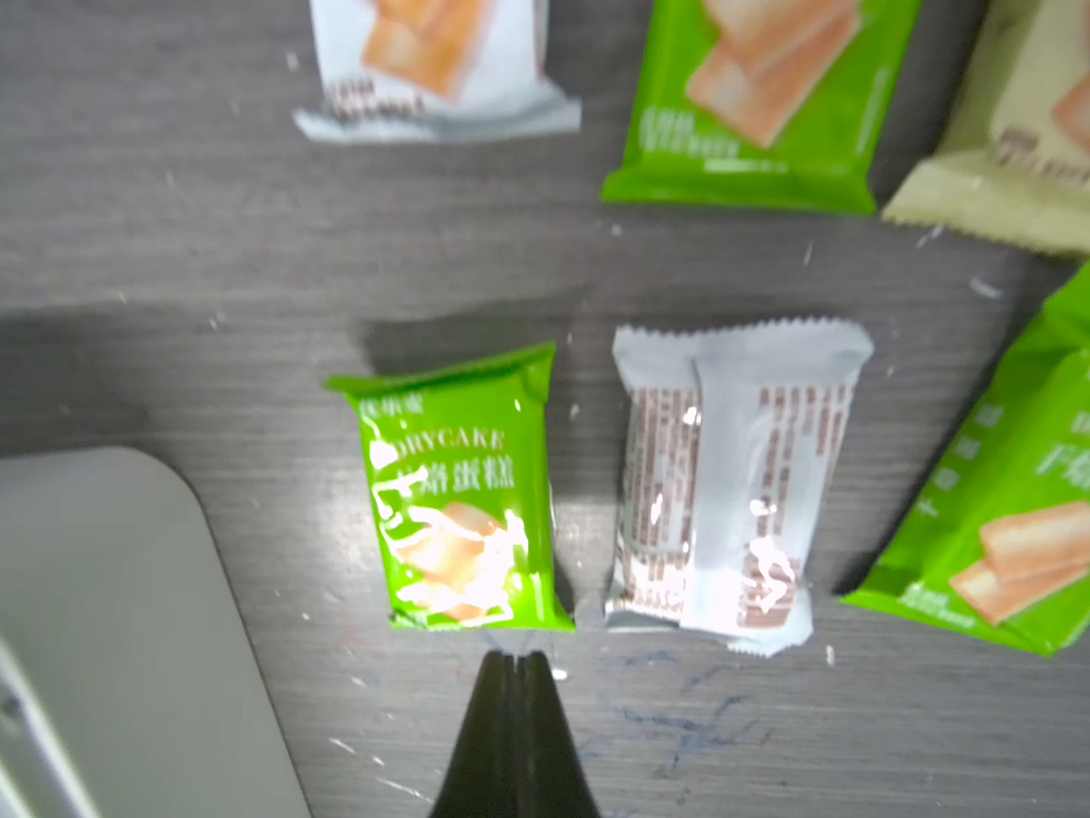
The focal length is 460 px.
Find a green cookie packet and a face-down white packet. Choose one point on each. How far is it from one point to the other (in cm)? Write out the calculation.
Green cookie packet: at (460, 488), depth ≈ 10.9 cm
Face-down white packet: at (715, 488), depth ≈ 10.5 cm
Gap across the image ≈ 5.9 cm
Depth gap = 10.9 - 10.5 = 0.4 cm
Total distance = √(gap across the image² + depth gap²) = √(5.9² + 0.4²) = 5.9 cm
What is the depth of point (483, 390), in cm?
10.2
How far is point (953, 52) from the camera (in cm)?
9.0
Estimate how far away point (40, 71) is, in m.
0.103
